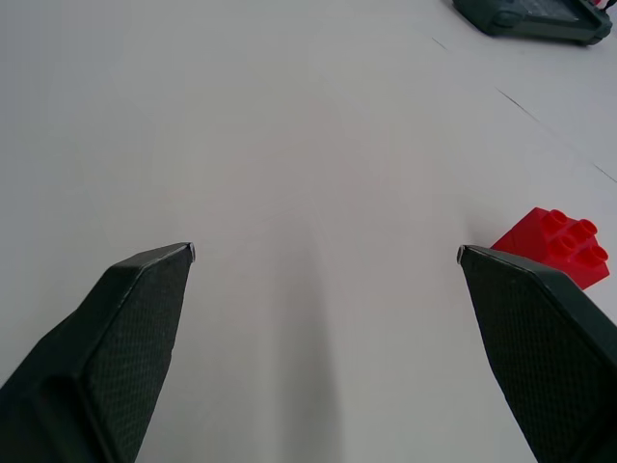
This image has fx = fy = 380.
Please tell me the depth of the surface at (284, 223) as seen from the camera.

approximately 7.1 in

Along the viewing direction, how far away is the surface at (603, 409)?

approximately 2.2 in

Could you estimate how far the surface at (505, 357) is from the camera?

approximately 3.0 in

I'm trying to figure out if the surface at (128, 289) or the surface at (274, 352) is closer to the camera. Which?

the surface at (128, 289)

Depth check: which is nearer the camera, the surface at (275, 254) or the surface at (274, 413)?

the surface at (274, 413)

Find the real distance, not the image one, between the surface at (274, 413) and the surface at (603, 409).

approximately 3.9 in

